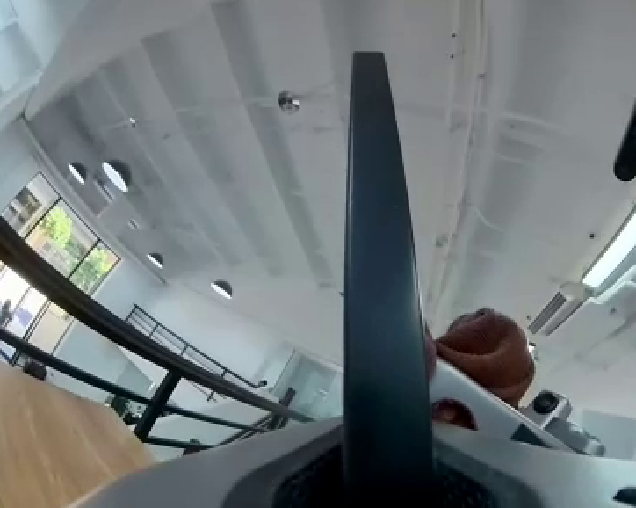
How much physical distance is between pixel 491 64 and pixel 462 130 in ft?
2.21

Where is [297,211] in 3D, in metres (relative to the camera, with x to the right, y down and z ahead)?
(-0.346, -0.712, 4.569)

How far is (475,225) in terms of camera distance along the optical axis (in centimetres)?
288.9

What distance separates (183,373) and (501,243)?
3.41m

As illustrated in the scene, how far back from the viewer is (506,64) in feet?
5.31

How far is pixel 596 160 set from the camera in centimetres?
156.8

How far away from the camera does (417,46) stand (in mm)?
1968

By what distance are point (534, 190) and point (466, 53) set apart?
1489 millimetres

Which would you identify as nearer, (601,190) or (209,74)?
(601,190)

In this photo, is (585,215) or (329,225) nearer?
(585,215)

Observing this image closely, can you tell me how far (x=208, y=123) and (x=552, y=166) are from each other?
461.2 cm

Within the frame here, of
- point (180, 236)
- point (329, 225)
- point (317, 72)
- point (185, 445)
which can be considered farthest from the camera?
point (180, 236)

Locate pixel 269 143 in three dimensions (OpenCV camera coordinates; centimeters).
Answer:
(-71.7, -158.2, 380.3)

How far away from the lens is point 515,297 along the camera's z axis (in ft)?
10.62

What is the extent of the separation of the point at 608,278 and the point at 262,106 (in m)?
4.44

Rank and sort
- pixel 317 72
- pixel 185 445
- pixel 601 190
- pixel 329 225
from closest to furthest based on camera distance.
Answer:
pixel 185 445
pixel 601 190
pixel 317 72
pixel 329 225

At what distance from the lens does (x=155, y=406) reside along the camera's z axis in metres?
0.98

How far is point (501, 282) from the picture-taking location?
321.4 cm

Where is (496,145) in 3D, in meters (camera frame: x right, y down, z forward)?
(1.640, -1.102, 2.124)

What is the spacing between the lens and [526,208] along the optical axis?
2.33 metres

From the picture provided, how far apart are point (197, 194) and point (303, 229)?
2.38 m

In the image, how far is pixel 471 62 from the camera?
5.661 ft

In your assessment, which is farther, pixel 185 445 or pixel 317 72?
pixel 317 72
